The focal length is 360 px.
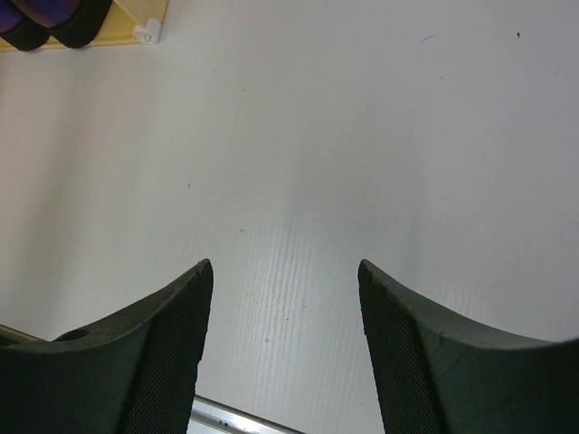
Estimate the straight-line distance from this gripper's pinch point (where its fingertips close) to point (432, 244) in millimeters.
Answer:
195

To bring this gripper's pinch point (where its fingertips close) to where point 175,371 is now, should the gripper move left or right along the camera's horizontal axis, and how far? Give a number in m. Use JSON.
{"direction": "left", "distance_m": 0.030}

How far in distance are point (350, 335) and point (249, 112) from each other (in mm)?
246

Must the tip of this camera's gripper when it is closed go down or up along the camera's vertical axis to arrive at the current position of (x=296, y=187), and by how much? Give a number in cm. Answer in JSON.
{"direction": "up", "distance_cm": 5.0}

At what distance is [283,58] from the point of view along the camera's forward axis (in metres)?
0.376

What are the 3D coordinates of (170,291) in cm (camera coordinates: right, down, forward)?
(-3.6, 2.2, 10.7)

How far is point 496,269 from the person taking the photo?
28.0 centimetres

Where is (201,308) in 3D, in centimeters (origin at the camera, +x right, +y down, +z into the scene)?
(-3.1, 3.3, 12.8)

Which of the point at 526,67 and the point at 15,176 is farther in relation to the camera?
the point at 15,176

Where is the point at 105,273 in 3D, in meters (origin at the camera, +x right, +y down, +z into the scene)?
(-0.210, 0.064, 0.404)

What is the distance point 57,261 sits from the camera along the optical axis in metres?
0.430

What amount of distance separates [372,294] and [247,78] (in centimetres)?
32.8

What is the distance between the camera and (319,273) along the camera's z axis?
1.067ft

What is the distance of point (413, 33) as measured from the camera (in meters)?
0.335

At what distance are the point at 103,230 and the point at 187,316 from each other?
0.358 m

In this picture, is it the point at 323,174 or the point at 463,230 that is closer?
the point at 463,230

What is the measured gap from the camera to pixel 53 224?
17.42 inches

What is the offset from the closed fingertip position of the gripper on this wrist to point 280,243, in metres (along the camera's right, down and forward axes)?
(-0.006, 0.004, 0.193)

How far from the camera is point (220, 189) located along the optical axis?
0.374 metres

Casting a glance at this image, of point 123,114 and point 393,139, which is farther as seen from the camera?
point 123,114

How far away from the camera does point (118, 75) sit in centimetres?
44.9

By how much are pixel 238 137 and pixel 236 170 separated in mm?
36

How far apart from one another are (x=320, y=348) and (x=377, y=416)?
70 mm

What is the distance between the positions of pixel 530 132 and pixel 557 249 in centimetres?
9.7

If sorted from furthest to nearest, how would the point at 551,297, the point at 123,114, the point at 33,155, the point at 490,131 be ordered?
1. the point at 33,155
2. the point at 123,114
3. the point at 490,131
4. the point at 551,297

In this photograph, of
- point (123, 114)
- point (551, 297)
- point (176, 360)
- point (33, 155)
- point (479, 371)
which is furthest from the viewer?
point (33, 155)

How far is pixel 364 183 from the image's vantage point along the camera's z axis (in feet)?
1.070
